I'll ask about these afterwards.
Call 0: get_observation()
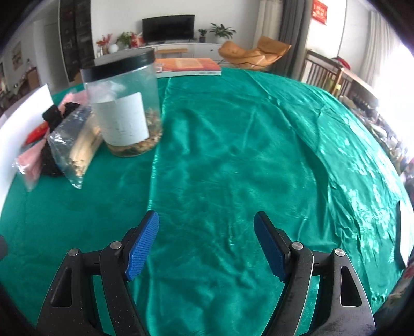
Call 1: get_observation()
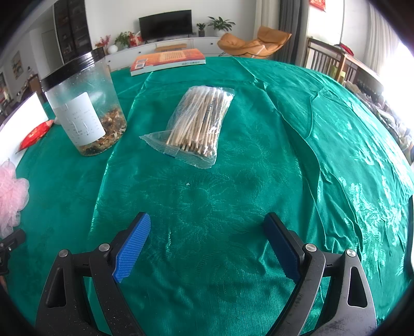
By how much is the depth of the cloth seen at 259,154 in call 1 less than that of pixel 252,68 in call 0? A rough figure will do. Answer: 1493 mm
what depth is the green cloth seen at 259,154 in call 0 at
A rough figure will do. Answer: 209 mm
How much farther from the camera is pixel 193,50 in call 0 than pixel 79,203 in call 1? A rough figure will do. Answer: 2136 mm
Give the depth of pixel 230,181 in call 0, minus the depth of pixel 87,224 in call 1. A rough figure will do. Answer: 61 mm
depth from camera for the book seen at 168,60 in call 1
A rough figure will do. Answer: 366 mm
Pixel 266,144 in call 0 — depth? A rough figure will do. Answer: 225 mm
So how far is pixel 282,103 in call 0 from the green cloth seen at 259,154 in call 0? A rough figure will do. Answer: 218 mm
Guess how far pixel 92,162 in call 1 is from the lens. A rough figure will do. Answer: 168 mm
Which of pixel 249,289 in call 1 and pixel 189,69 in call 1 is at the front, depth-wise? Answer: pixel 249,289 in call 1
